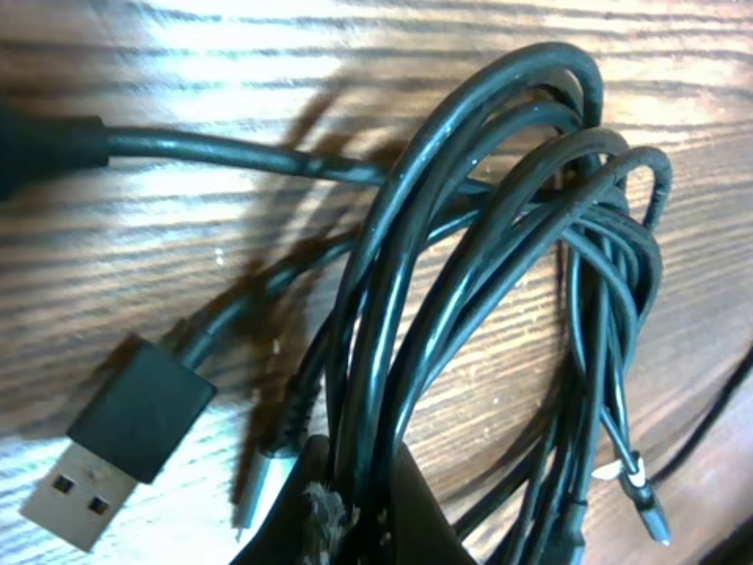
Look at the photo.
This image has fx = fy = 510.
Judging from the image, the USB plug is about 3.3 centimetres long.
